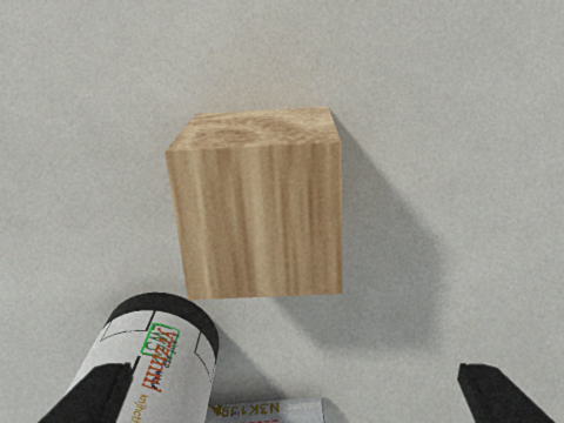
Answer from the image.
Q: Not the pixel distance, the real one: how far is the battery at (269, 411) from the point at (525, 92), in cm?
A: 18.5
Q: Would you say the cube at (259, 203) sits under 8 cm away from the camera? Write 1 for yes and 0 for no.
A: 0
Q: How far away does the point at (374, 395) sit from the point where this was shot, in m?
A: 0.253
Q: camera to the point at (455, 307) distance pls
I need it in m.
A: 0.230
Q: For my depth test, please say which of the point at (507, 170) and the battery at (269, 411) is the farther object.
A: battery at (269, 411)
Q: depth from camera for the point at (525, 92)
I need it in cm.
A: 19.1
